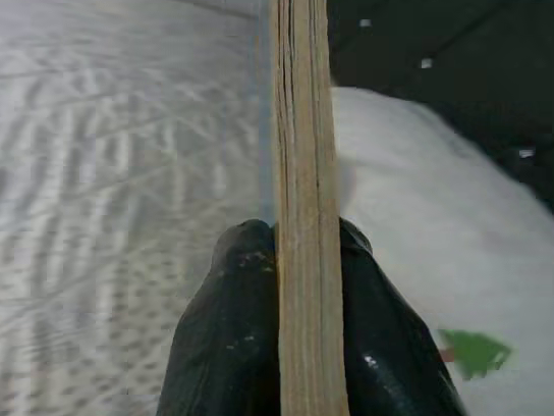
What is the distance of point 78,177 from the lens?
0.495 metres

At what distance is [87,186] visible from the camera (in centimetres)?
48.9

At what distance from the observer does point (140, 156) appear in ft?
1.868

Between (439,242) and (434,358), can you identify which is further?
(439,242)

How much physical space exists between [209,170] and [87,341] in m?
0.313

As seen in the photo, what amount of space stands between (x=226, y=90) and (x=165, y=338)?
23.07 inches

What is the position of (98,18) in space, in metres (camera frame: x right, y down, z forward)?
(-0.397, -0.419, 0.908)

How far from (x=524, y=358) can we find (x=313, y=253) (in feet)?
1.026

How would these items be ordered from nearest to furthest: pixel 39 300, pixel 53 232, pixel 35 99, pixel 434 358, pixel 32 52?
pixel 434 358, pixel 39 300, pixel 53 232, pixel 35 99, pixel 32 52

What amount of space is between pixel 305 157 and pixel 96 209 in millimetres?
448

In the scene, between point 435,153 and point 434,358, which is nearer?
point 434,358

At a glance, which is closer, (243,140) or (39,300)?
(39,300)

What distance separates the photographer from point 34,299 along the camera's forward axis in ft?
1.170

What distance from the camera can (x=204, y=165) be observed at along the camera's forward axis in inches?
23.85

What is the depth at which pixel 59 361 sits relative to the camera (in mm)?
324

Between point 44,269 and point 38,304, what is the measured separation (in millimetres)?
40

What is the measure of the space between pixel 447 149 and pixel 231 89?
49.2 cm

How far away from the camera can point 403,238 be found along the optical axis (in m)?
0.384

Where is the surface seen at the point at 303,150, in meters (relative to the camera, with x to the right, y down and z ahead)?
(0.004, -0.010, 0.070)

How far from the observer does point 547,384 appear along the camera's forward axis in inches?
11.55

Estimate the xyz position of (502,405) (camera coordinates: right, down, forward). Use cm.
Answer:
(15.2, 13.3, 28.2)

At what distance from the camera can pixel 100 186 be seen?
0.497 m

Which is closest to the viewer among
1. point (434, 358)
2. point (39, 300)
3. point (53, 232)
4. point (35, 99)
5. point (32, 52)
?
point (434, 358)
